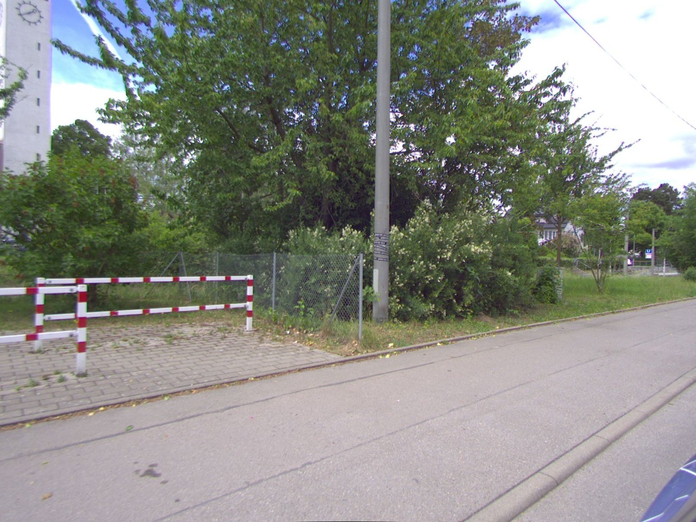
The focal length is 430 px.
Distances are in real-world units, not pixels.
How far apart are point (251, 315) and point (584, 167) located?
1648cm

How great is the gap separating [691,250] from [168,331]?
39939 millimetres

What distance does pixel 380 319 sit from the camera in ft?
24.8

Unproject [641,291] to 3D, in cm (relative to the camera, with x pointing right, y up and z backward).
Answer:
(1124, -114, -1656)

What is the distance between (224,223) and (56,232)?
5.26 metres

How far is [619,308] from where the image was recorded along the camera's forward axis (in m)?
12.3

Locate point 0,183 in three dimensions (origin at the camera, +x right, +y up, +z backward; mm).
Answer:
(-5667, 1217, -7026)

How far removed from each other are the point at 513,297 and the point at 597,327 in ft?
5.99

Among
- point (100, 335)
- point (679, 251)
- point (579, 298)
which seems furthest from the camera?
point (679, 251)

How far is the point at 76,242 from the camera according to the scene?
763 centimetres

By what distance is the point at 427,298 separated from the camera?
29.3 ft

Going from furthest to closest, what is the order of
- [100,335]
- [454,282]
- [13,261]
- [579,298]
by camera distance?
[579,298] → [454,282] → [13,261] → [100,335]

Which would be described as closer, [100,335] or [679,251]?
[100,335]

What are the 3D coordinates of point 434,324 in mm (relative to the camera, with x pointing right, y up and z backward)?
(1677, -1172, -8339)

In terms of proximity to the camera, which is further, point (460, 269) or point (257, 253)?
point (257, 253)

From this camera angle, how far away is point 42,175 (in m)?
7.36

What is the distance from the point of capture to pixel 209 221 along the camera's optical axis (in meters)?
11.9

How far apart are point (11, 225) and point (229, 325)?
3.95 m

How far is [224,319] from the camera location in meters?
8.52

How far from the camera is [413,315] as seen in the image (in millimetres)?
8553

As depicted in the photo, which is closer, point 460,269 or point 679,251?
point 460,269

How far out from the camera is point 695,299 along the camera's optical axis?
16.3 m

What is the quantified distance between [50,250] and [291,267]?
522 centimetres
